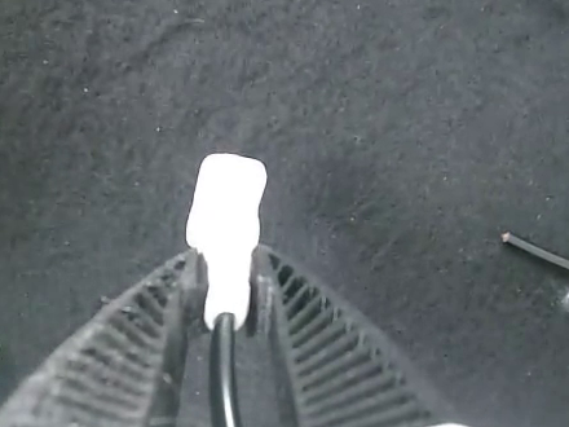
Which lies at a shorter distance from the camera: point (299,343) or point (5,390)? Looks like point (299,343).
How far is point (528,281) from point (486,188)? Estimated: 31 millimetres.
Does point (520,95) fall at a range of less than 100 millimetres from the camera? No
